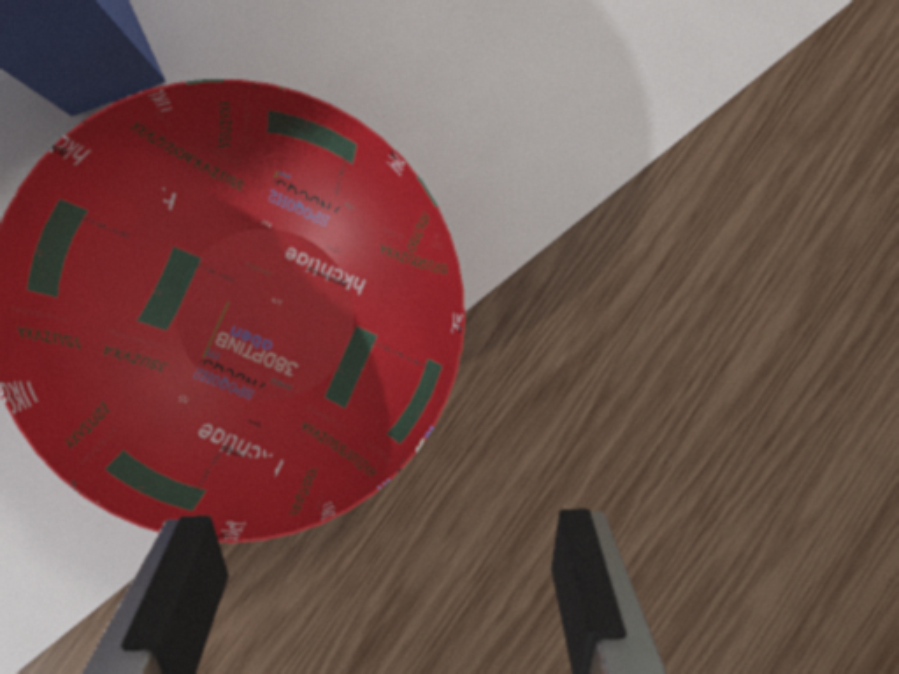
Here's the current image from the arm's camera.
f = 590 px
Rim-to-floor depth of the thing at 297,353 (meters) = 0.062
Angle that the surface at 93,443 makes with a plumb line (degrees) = 24
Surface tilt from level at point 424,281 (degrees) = 55
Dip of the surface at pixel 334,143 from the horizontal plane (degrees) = 65
